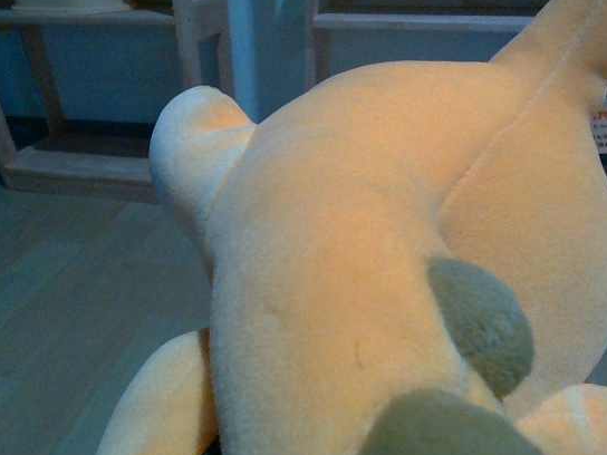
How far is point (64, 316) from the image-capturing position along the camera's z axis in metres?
0.84

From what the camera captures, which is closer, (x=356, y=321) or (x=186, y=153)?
(x=356, y=321)

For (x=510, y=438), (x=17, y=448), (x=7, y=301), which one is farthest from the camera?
(x=7, y=301)

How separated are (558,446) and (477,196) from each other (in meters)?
0.07

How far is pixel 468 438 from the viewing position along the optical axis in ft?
0.19

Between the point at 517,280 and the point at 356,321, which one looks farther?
the point at 517,280

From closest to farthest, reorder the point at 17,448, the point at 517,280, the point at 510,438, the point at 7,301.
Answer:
the point at 510,438, the point at 517,280, the point at 17,448, the point at 7,301

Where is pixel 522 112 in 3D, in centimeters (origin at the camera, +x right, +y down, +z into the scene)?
(6.8, -3.6, 13.8)

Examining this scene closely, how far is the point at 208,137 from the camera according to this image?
137 millimetres

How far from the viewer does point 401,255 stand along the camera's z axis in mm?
69

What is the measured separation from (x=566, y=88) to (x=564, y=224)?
0.174ft

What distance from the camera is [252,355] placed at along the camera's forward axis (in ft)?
0.22

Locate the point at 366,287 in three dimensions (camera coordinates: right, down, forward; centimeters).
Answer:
(0.9, 0.9, 6.5)

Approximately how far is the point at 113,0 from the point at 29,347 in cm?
74.6

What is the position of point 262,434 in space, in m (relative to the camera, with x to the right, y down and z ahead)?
(-0.006, 0.030, 0.063)

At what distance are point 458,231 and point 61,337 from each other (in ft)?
2.85

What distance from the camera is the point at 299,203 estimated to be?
80 millimetres

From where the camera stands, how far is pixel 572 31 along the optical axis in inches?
5.81

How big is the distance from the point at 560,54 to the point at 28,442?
0.79 m

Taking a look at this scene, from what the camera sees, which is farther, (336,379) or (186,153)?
(186,153)

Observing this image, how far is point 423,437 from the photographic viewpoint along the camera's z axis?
57mm

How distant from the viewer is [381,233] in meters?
0.07
